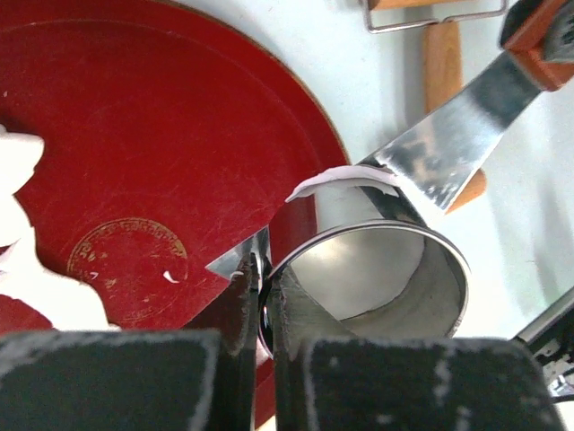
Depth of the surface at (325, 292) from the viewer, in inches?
Estimated at 6.0 inches.
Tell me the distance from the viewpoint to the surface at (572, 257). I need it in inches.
It's about 16.8 inches away.
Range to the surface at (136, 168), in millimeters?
Roughly 220 millimeters.
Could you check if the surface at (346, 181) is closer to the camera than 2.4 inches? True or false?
false
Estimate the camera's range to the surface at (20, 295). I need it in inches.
8.2 inches.
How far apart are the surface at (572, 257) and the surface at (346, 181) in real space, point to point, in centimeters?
Looks like 41.5 centimeters.
